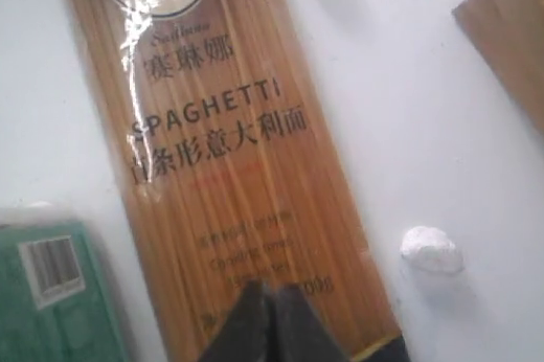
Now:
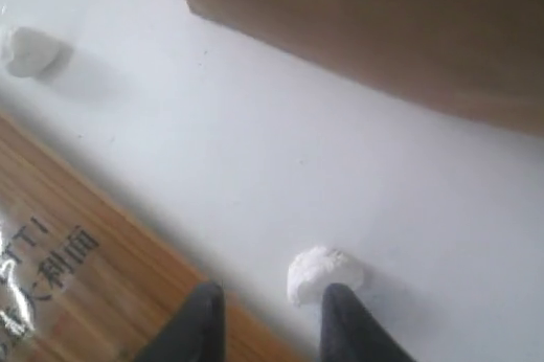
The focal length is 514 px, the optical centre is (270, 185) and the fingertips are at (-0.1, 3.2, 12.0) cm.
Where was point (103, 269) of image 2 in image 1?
[300, 148]
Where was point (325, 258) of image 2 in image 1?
[440, 239]
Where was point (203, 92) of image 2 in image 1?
[422, 71]
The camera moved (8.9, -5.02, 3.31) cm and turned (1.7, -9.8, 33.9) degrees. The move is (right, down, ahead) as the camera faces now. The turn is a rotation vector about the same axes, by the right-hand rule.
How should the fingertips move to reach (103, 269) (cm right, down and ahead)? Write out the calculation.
Same point in image 1: (300, 148)
Lens distortion: small
With the camera's turn undone = (300, 148) rotated by (-1.7, 9.8, -33.9) degrees = (363, 126)
Disparity in x = 363 − 103 = 260 px
Pixels from centre = 363 − 270 = 93 px
Depth = (focal length × move right − pixels from centre × move ahead) ÷ disparity = (514 × 8.9 − 93 × 3.31) ÷ 260 = (4574.6 − 307.83) ÷ 260 = 4266.77 ÷ 260 = 16.4 cm
Right of the camera = (x − centre x) × depth ÷ focal length = (103 − 270) × 16.4 ÷ 514 = -5.3 cm
Down from the camera = (y − centre y) × depth ÷ focal length = (269 − 185) × 16.4 ÷ 514 = 2.7 cm
Offset = (right, down, depth) − fingertips = (-5.3, 2.7, 16.4) − (-0.1, 3.2, 12.0) = (-5.2, -0.5, 4.4) cm
Between the fingers? no
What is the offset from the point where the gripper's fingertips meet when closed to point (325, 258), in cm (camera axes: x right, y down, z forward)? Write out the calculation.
Same point in image 1: (440, 239)
Lens distortion: small
With the camera's turn undone = (440, 239) rotated by (-1.7, 9.8, -33.9) degrees = (546, 119)
Disparity in x = 546 − 325 = 221 px
Pixels from centre = 546 − 270 = 276 px
Depth = (focal length × move right − pixels from centre × move ahead) ÷ disparity = (514 × 8.9 − 276 × 3.31) ÷ 221 = (4574.6 − 913.56) ÷ 221 = 3661.04 ÷ 221 = 16.6 cm
Right of the camera = (x − centre x) × depth ÷ focal length = (325 − 270) × 16.6 ÷ 514 = 1.8 cm
Down from the camera = (y − centre y) × depth ÷ focal length = (258 − 185) × 16.6 ÷ 514 = 2.4 cm
Offset = (right, down, depth) − fingertips = (1.8, 2.4, 16.6) − (-0.1, 3.2, 12.0) = (1.9, -0.8, 4.6) cm
Between the fingers? no
